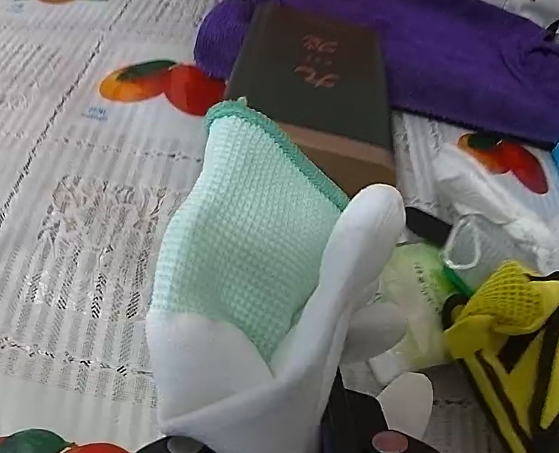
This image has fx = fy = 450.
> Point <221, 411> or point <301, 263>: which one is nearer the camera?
Point <221, 411>.
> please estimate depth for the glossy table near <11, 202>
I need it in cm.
20.2 centimeters.
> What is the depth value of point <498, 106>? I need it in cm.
29.5 centimeters.
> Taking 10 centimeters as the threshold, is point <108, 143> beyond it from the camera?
Yes.
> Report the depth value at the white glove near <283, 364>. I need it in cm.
8.9 centimeters.
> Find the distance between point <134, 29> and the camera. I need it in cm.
30.8 centimeters.
